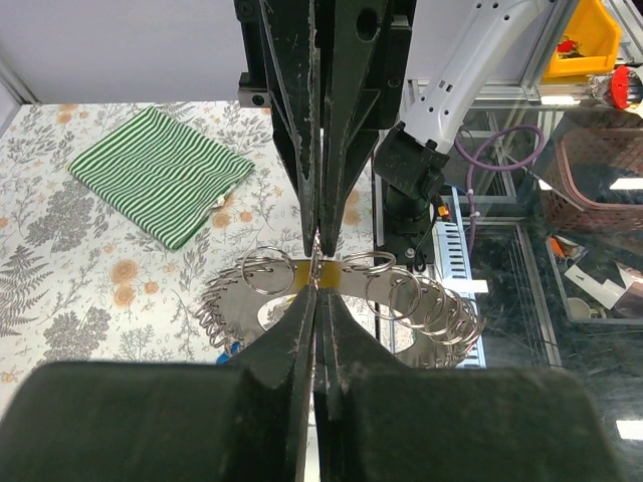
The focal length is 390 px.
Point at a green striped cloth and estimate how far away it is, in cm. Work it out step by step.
Pixel: (159, 171)
Opposite edges: (124, 214), (191, 128)
Size in the image = √((191 − 124)² + (214 − 128)²) = 109 px
Physical size ≈ 19.4 cm
Depth = focal length × physical size ÷ size in the image = 390 × 19.4 ÷ 109 = 69.4 cm
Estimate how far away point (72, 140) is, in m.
0.726
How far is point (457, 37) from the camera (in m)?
0.441
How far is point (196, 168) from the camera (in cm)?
65.9
